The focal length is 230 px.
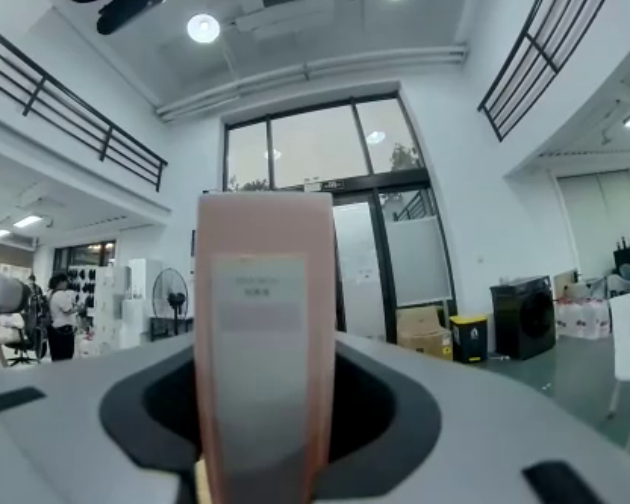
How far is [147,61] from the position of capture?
106.69 inches

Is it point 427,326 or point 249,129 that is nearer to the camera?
point 427,326

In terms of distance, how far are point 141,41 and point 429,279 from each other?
20.634 feet

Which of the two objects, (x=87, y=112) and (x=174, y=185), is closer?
(x=87, y=112)

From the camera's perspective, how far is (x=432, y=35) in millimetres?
2974

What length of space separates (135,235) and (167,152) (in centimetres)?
174.9

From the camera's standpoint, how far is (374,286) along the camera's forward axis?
317.2 centimetres

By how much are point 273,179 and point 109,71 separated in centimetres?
349.1

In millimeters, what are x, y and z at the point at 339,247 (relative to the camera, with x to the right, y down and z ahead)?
(361, -62, 3309)

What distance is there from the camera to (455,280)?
2.971m

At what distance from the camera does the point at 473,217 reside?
2893 mm

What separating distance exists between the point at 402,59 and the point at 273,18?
2222 millimetres

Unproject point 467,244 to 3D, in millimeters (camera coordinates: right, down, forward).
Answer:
(2047, -56, 2865)

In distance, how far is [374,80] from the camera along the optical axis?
3.284m

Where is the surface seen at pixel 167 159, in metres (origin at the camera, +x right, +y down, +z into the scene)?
(-2.804, -1.735, 3.563)

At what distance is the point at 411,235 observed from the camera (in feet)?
10.599

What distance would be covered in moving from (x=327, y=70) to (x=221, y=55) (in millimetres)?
2173

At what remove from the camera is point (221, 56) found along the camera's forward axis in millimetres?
3242

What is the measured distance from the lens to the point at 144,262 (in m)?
2.980

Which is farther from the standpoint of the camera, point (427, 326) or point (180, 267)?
point (180, 267)

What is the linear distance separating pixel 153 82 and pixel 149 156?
5.328ft
